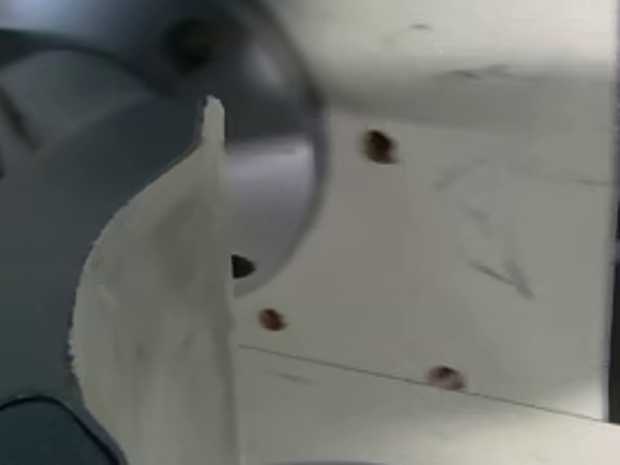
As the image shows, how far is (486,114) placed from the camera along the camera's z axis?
0.667 ft

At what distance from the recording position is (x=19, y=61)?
0.683 ft

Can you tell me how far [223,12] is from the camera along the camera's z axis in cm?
20.4

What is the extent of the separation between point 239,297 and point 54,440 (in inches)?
7.26

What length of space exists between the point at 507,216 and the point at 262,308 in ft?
0.266

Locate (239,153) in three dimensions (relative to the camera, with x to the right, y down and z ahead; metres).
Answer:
(-0.017, -0.019, 0.217)

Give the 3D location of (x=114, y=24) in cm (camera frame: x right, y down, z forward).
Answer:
(-4.6, -4.9, 20.6)

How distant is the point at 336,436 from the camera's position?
283 millimetres

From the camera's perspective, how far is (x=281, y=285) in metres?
0.257

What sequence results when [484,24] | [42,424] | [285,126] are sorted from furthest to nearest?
[285,126] → [484,24] → [42,424]

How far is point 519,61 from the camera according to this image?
19.4 centimetres

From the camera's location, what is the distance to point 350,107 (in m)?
0.216

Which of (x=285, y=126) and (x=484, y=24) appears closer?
(x=484, y=24)

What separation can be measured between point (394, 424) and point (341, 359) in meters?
0.026

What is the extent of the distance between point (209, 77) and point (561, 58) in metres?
0.077

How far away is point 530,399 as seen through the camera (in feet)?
0.801

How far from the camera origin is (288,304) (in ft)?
0.852

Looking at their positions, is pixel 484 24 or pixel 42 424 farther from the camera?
pixel 484 24

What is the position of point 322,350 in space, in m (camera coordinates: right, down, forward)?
(0.003, 0.034, 0.264)

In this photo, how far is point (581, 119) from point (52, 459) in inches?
6.08

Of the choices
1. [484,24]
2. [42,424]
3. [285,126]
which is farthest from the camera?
[285,126]

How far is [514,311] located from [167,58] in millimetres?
105
